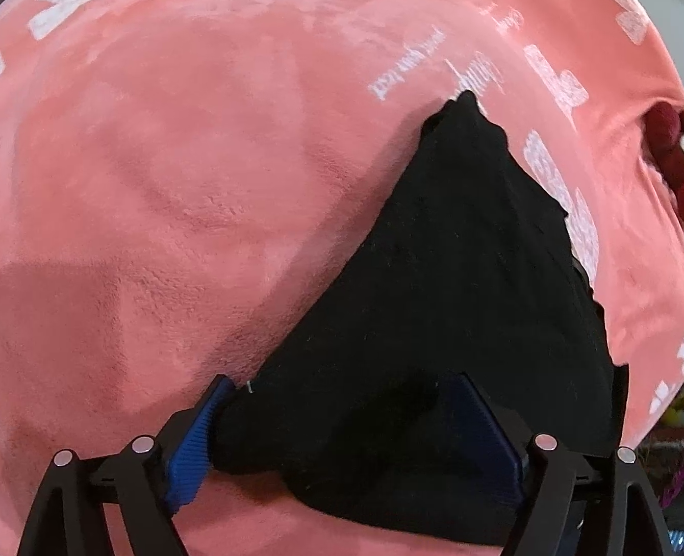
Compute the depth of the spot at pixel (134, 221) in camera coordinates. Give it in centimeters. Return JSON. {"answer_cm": 9.9}
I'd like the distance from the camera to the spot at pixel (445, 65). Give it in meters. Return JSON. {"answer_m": 0.213}
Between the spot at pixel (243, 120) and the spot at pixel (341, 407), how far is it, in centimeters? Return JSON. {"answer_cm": 12.8}
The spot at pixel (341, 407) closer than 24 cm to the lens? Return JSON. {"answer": true}
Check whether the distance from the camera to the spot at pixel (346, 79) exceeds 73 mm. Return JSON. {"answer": true}
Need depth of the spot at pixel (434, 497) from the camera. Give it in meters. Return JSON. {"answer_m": 0.121}
